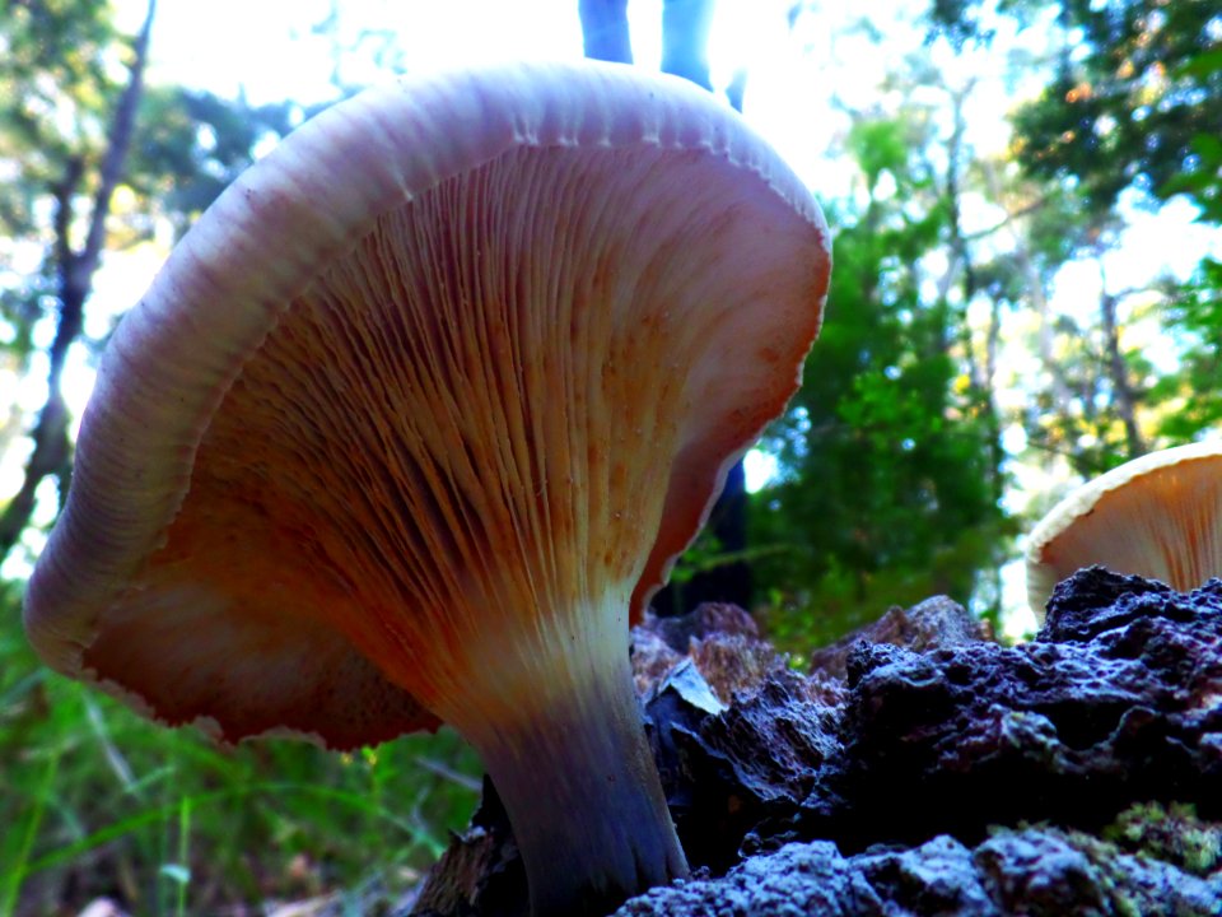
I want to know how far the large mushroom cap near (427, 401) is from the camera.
15.4 cm
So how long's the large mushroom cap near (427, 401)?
12.0 cm
